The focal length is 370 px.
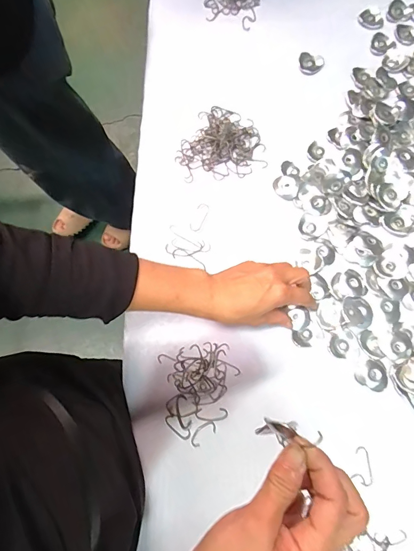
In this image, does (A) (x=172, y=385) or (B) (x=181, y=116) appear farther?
(B) (x=181, y=116)

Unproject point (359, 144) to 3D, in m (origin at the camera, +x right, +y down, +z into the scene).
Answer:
(0.203, -0.175, 0.499)

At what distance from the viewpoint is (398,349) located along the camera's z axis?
0.429 m

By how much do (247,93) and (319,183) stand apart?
18.1 centimetres

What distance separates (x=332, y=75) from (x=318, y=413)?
18.65 inches

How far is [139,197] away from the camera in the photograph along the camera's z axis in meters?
0.496

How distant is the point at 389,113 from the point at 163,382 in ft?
1.515

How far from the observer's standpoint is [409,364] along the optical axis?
428 mm

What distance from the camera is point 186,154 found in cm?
51.7

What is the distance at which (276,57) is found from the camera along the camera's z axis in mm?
561

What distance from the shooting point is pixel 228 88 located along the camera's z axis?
546 mm

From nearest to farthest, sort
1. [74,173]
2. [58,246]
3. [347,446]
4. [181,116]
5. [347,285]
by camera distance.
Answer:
[58,246], [347,446], [347,285], [181,116], [74,173]

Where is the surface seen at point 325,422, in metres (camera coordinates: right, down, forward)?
(0.132, 0.165, 0.419)

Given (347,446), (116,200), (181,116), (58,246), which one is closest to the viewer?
(58,246)

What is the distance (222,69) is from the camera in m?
0.554

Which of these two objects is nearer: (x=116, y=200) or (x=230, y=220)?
(x=230, y=220)

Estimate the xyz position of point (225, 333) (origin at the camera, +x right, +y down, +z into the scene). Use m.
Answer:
(0.023, 0.070, 0.448)

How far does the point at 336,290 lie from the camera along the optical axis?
455mm

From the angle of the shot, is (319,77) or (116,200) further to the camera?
(116,200)

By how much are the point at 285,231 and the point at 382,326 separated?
0.163 m

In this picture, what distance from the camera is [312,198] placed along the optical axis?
0.490 m

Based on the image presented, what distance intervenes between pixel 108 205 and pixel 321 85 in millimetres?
646

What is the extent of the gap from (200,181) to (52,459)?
364 millimetres
